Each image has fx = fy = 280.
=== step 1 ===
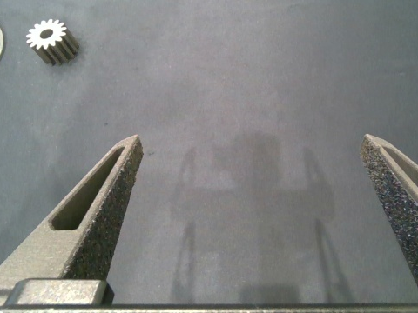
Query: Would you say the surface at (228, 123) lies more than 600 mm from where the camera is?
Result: No
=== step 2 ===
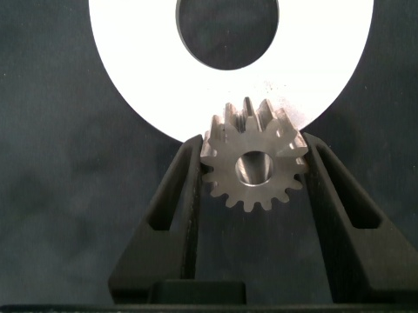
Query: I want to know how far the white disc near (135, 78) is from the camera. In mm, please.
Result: 153 mm.
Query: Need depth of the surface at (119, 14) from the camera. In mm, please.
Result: Maybe 143 mm.
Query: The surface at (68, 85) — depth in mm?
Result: The depth is 167 mm.
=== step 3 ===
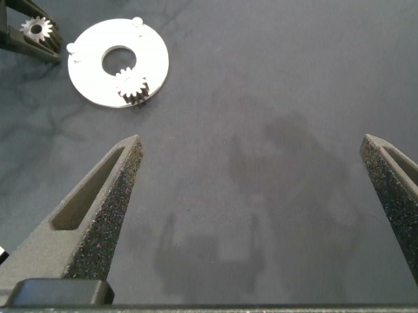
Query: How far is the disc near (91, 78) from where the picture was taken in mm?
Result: Approximately 399 mm.
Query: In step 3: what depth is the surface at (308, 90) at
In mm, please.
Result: 407 mm or so.
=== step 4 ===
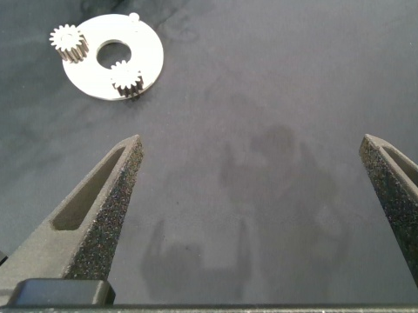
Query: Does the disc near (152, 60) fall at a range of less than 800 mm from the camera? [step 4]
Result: Yes
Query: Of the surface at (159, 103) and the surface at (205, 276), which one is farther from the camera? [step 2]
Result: I think the surface at (205, 276).
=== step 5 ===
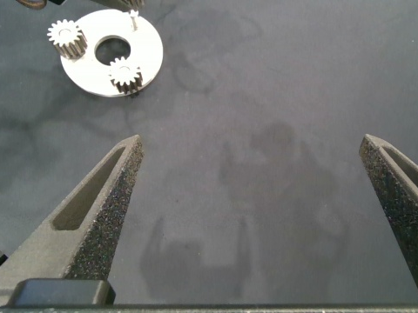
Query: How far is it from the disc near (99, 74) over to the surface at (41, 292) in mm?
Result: Approximately 380 mm.
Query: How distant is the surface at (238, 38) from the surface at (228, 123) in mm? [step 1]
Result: Close to 108 mm.
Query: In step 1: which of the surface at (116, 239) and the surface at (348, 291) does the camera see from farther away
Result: The surface at (348, 291) is the farther one.
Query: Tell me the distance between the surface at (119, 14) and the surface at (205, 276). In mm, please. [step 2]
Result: Close to 171 mm.
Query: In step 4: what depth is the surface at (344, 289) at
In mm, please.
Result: It's roughly 352 mm from the lens.
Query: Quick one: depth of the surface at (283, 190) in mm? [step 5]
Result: Looks like 379 mm.
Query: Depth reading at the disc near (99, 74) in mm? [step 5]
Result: I'd estimate 398 mm.
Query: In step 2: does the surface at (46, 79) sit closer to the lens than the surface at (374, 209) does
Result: No
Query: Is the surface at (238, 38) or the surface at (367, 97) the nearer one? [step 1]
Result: The surface at (367, 97) sits closer.
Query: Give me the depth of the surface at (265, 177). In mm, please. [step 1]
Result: Depth: 242 mm.
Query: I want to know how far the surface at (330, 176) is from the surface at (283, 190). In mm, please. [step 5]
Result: 73 mm
